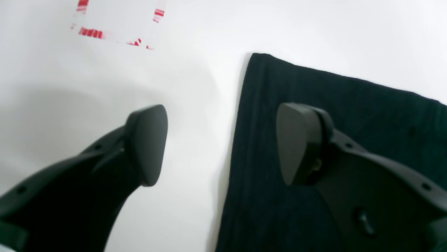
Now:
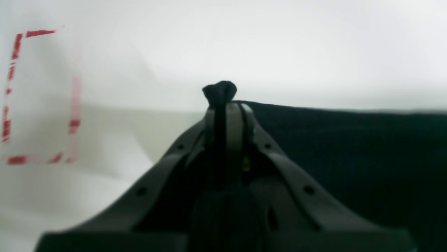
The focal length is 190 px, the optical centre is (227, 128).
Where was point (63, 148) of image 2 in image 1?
[144, 34]
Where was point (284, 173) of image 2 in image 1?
on the gripper
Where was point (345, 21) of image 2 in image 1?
out of view
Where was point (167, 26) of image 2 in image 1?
out of view
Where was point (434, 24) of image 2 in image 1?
out of view
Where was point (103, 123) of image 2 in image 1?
[189, 18]
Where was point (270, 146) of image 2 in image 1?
on the gripper
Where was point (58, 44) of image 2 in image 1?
out of view
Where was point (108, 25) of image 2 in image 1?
out of view
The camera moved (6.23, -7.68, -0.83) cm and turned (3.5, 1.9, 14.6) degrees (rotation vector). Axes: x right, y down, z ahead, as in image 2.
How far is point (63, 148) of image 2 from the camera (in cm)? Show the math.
Match in image 1: (144, 34)
Lens distortion: small
Without the rotation = (144, 34) rotated by (-3.5, -1.9, -14.6) degrees = (119, 71)
Parallax in y = 71 - 148 = -77 px
Pixels from centre = 71 - 128 = -57 px
Depth = (focal length × move down - pixels from centre × move ahead) / parallax = (190 × (-7.68) - (-57) × (-0.83)) / (-77) = (-1459.2 - 47.31) / (-77) = -1506.51 / (-77) = 19.6 cm
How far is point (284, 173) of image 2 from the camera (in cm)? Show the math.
Match in image 1: it moves with the camera, so can't triangulate
Depth ≈ 7.0 cm
